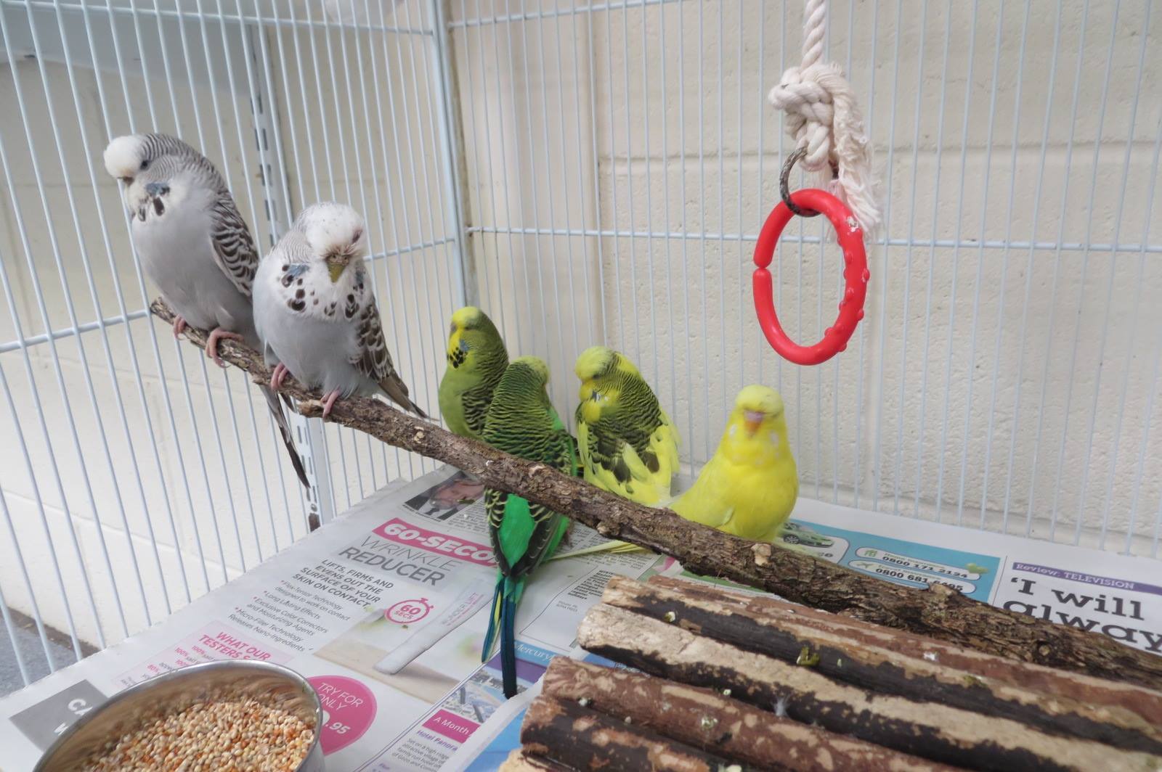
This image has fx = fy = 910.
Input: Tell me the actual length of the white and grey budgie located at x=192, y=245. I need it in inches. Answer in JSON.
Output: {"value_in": 6.8}
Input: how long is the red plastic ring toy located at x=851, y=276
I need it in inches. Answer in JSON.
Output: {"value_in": 2.5}
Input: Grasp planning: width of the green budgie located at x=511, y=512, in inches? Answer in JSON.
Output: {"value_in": 1.8}
